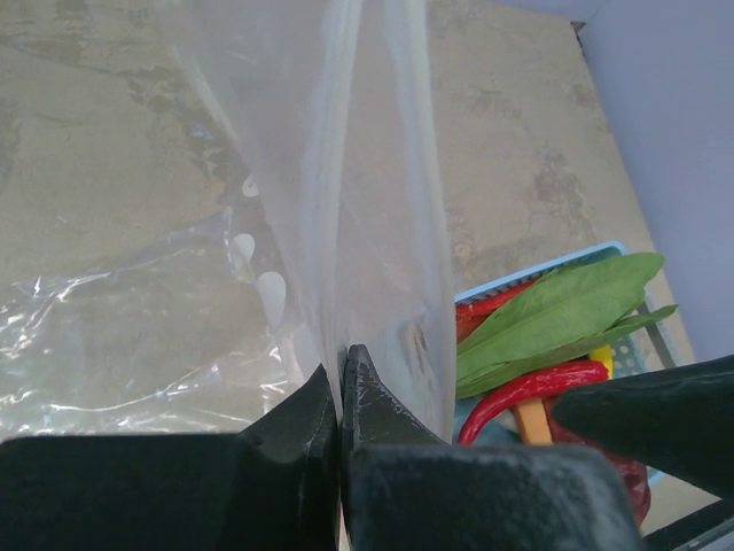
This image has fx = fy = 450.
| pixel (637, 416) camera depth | 12.3 centimetres |
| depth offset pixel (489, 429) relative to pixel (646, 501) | 8.0 centimetres |
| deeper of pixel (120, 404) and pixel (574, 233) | pixel (574, 233) |
